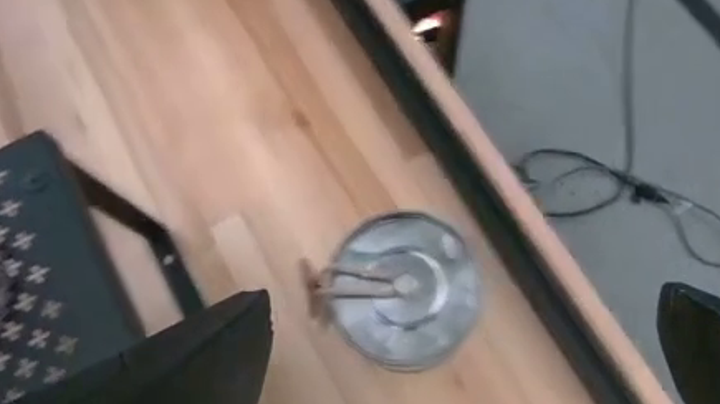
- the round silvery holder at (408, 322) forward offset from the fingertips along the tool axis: 13.5 cm
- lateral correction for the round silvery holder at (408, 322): Left
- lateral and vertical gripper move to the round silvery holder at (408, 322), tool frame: 1.5 cm to the left; 8.7 cm down
